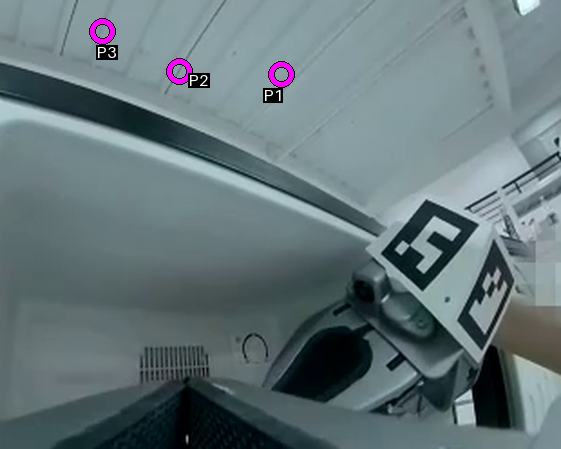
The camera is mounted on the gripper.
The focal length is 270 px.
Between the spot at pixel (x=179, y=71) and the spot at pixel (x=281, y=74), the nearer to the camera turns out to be the spot at pixel (x=179, y=71).
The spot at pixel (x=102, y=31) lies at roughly 118 cm from the camera.
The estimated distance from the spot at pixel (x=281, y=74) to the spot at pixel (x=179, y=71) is 71 cm.
